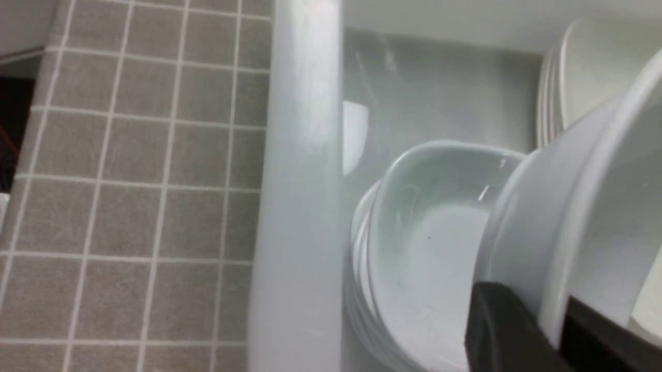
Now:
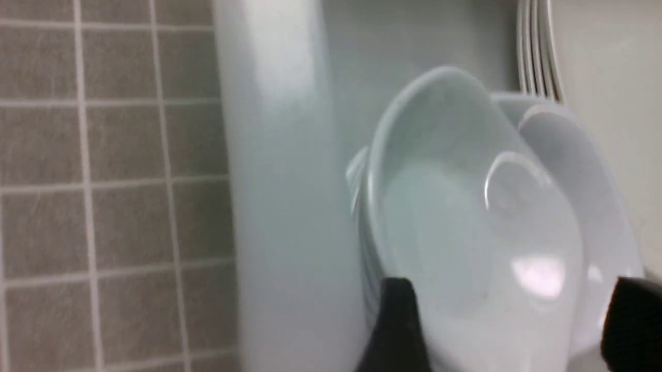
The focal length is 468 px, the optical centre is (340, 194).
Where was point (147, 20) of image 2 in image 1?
[231, 63]
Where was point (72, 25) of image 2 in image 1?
[176, 61]
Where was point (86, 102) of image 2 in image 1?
[176, 121]
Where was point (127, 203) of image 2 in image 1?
[192, 205]
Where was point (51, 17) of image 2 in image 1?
[161, 53]
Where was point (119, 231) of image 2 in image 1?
[182, 226]
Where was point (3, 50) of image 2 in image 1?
[121, 75]
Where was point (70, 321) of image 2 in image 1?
[130, 293]
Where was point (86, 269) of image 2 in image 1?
[150, 254]
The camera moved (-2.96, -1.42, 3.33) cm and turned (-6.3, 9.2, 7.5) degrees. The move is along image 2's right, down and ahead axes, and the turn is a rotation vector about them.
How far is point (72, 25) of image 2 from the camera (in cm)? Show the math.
Match in image 1: (176, 61)
Lens distortion: small
With the camera's turn undone = (176, 61) rotated by (6.3, -9.2, -7.5) degrees = (55, 21)
Disparity in x = 55 - 72 = -17 px
Pixels from centre = 55 - 340 = -285 px
Depth = (focal length · move right - pixels from centre · move ahead) / disparity = (468 · (-2.96) - (-285) · 3.33) / (-17) = (-1385.28 - (-949.05)) / (-17) = -436.23 / (-17) = 25.7 cm
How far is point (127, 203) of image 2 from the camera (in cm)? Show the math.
Match in image 1: (192, 205)
Lens distortion: small
With the camera's turn undone = (192, 205) rotated by (6.3, -9.2, -7.5) degrees = (104, 178)
Disparity in y = 178 - 203 = -25 px
Pixels from centre = 178 - 194 = -16 px
Depth = (focal length · move down - pixels from centre · move ahead) / disparity = (468 · (-1.42) - (-16) · 3.33) / (-25) = (-664.56 - (-53.28)) / (-25) = -611.28 / (-25) = 24.5 cm
